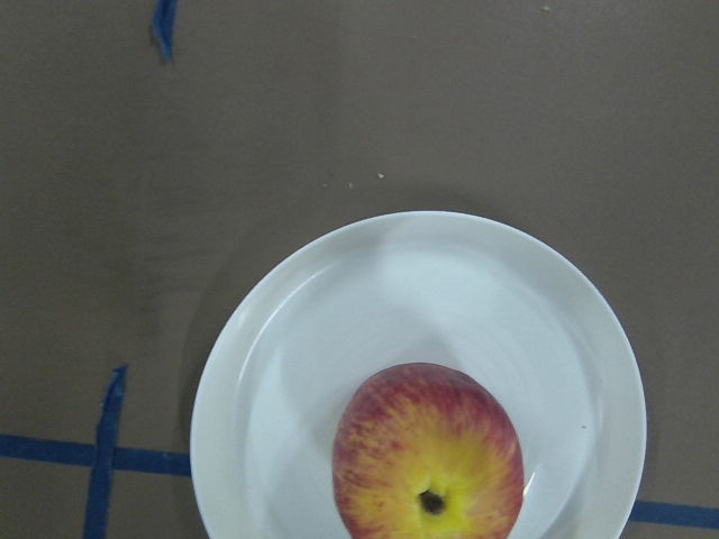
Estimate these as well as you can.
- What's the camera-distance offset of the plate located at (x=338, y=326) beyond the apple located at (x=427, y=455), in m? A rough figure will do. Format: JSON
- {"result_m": 0.05}
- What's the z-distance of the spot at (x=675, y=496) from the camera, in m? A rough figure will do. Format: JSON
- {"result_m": 0.24}
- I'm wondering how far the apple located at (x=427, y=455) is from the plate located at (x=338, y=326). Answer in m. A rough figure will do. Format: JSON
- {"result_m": 0.07}
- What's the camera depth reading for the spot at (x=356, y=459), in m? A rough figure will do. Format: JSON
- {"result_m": 0.17}
